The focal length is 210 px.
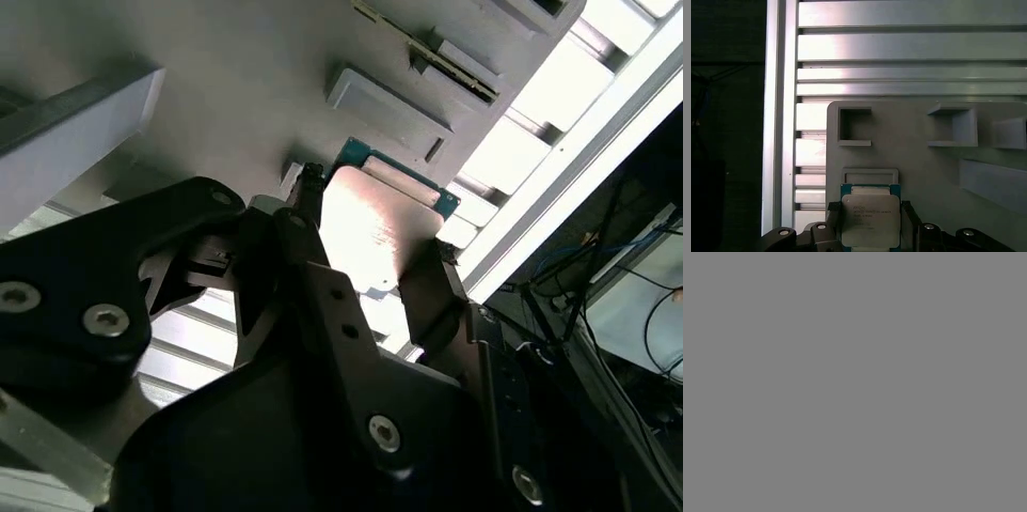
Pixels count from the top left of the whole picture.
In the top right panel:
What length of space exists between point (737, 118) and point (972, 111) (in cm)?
118.2

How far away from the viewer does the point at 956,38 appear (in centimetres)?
23.3

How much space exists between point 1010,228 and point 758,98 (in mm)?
1157

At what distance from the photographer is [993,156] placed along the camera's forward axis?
0.219 metres

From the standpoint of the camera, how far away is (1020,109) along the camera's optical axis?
22.1 centimetres

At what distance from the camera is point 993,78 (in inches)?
9.06

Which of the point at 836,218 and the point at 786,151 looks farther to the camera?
the point at 786,151

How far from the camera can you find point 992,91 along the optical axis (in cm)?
22.9

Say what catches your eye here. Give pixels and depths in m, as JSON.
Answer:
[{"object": "cpu", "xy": [870, 226], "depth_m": 0.148}]

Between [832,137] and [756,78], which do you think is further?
[756,78]

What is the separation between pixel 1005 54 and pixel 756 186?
114.9 centimetres

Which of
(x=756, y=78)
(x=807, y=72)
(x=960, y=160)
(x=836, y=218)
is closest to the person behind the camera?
(x=836, y=218)

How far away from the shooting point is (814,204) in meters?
0.230

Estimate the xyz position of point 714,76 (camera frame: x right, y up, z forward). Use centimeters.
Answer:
(-70.1, 25.3, 100.6)

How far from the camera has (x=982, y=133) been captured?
0.220 m

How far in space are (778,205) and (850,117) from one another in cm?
12.7

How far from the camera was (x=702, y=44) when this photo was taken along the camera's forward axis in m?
1.143

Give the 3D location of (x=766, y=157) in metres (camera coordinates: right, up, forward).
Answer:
(-0.102, -0.033, 0.233)
